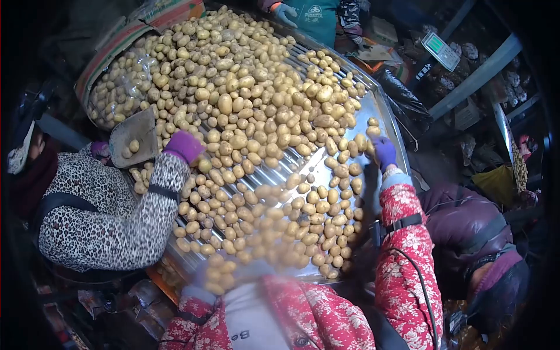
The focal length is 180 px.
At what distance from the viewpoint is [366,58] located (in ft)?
2.90

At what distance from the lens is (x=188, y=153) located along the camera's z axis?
38.1cm

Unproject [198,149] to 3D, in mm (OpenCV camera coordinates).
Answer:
(-218, -75, 422)

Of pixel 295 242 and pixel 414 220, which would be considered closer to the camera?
pixel 414 220

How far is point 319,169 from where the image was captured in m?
0.58

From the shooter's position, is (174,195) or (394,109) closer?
(174,195)

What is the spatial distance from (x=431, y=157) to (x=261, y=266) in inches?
73.99

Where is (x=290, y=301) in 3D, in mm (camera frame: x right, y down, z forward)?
(11, 196, 238)

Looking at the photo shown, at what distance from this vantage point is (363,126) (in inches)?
24.84

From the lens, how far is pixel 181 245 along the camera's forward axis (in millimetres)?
484

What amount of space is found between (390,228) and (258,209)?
1.216 ft

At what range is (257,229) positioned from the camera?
52.1cm

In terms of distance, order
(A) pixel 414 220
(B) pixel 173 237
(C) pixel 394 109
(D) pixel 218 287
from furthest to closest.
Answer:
(C) pixel 394 109 → (B) pixel 173 237 → (D) pixel 218 287 → (A) pixel 414 220

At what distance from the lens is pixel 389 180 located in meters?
0.41

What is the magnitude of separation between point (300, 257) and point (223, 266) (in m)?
0.22

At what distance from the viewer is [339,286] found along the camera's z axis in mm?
504

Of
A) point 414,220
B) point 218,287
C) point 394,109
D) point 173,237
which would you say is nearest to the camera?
point 414,220

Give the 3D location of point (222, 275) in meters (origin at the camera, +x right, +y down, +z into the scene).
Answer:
(-0.161, 0.257, 0.408)

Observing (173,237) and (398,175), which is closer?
(398,175)

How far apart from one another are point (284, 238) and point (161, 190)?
36.8cm

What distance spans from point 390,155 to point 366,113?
9.95 inches

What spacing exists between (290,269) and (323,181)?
305 millimetres

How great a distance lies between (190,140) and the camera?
402mm
